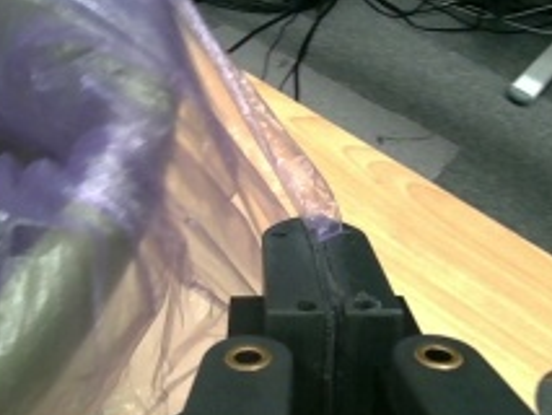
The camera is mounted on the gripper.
Need depth of the point at (x=377, y=312) from the camera.
a: 0.08 m b: 0.15 m c: 0.53 m d: 0.28 m
Answer:
a
the depth at the point at (x=540, y=16)?
a: 0.90 m b: 0.46 m c: 1.78 m
Answer:
c
Is the point at (x=361, y=3) nearer to the camera than the point at (x=509, y=408), or the other way round?
a: the point at (x=509, y=408) b: the point at (x=361, y=3)
Answer:
a
how about the point at (x=353, y=188), is it farther than 0.2 m from the camera
a: No b: Yes
Answer:
b
What's the z-distance of the point at (x=307, y=11) from the camera?
a: 1.67 m b: 3.28 m
Answer:
a
how far away is the point at (x=488, y=68) from the camera in this shot
a: 0.59 m b: 1.60 m c: 0.97 m
Answer:
b
